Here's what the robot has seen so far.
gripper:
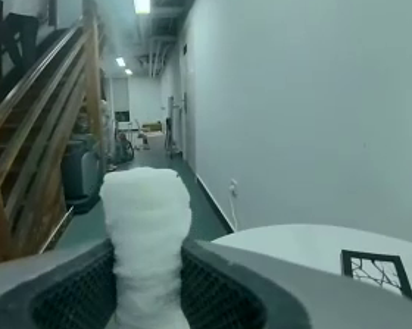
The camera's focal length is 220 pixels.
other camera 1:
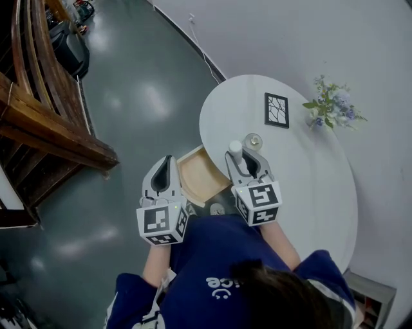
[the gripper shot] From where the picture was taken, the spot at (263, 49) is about 1.02 m away.
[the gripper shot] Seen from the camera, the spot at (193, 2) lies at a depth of 2.17 m.
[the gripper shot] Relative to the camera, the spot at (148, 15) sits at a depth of 2.72 m.
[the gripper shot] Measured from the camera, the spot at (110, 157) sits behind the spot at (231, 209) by 1.39 m.
